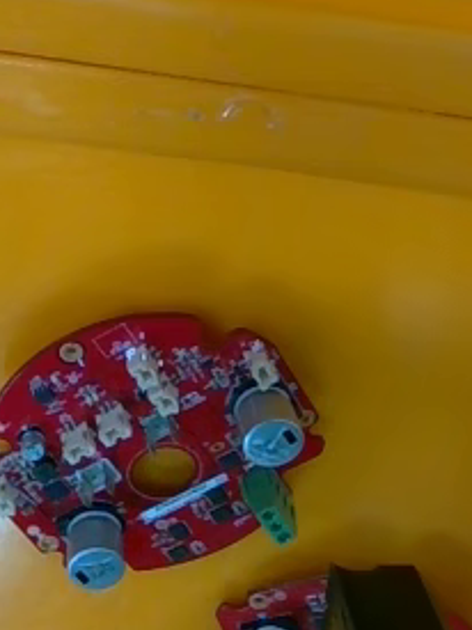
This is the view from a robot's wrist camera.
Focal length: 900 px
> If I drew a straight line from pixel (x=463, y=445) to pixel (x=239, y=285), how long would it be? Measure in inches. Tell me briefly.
Straight-line distance, pixel (x=463, y=445) to pixel (x=239, y=285): 3.3 in.
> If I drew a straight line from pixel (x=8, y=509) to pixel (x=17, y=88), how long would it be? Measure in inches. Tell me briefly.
Straight-line distance, pixel (x=8, y=509) to pixel (x=17, y=88): 5.7 in.
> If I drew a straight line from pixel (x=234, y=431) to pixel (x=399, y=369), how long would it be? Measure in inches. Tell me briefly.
Straight-line distance, pixel (x=234, y=431) to pixel (x=399, y=369): 2.0 in.
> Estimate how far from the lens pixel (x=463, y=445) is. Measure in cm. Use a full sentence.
In this image, the depth of pixel (x=463, y=445) is roughly 28.0 cm.
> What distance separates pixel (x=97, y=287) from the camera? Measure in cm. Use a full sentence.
The z-distance from the camera to pixel (x=97, y=287) is 24.6 cm.
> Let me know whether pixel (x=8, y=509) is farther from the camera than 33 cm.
no
